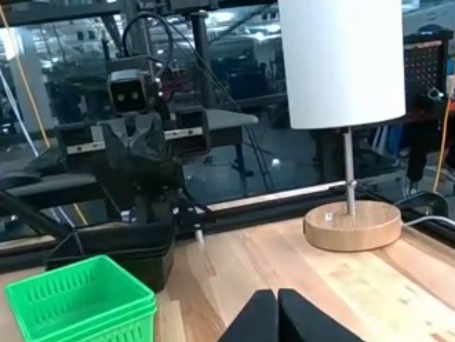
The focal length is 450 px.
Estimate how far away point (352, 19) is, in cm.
52.5
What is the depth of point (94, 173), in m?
1.091
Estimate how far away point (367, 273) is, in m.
0.547
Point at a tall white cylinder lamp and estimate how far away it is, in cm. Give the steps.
Position in the image: (341, 65)
Edges: (290, 117), (403, 113)
Span in pixels = √((403 - 290)² + (117 - 113)²) = 113 px
Actual span ≈ 14.5 cm
Distance = focal length × actual span / span in pixels = 450 × 14.5 / 113 = 57.7 cm
